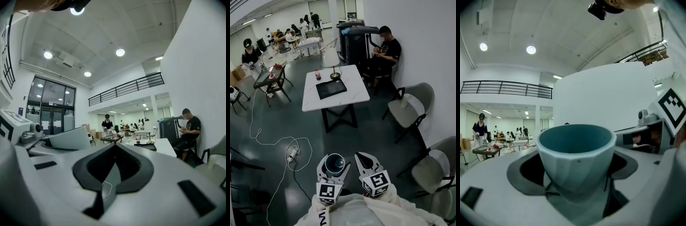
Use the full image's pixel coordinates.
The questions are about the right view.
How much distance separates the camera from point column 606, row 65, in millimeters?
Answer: Approx. 1268 mm.
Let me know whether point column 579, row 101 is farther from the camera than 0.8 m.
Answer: Yes.
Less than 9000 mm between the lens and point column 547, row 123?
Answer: Yes.
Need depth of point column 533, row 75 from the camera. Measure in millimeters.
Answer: Approx. 3631 mm.
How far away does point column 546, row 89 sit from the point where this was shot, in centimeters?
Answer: Approx. 397.8 cm.
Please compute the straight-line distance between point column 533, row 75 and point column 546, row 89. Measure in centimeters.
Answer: Approx. 134.3 cm.
